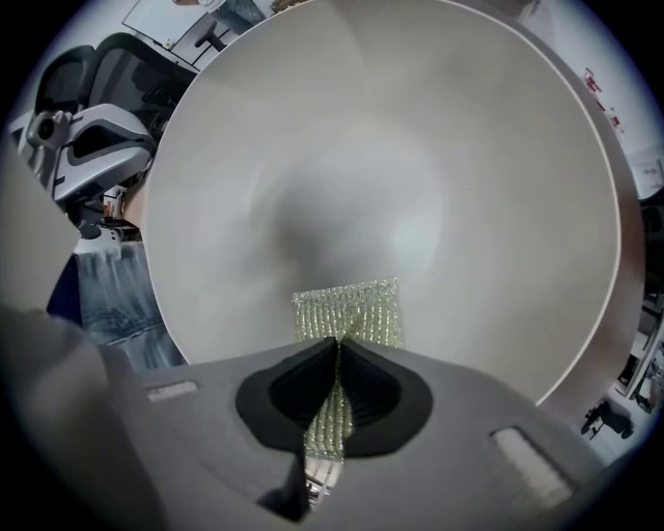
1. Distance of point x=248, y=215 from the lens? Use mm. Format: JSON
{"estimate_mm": 150}
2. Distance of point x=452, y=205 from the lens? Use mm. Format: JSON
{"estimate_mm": 93}
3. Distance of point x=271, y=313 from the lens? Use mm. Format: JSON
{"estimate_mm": 135}
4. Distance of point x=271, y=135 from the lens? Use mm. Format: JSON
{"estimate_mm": 128}
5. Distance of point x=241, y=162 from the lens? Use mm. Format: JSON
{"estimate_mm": 132}
